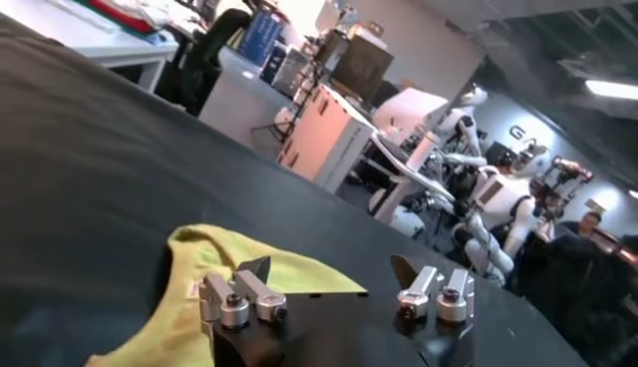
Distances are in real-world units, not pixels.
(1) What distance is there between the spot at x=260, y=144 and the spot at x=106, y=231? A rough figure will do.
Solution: 296 centimeters.
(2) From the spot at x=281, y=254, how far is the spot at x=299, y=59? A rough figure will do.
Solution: 622 centimeters.
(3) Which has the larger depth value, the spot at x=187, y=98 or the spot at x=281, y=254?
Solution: The spot at x=187, y=98.
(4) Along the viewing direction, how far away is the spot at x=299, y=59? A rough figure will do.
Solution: 608 centimeters.
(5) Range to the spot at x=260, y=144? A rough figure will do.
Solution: 318 centimeters.
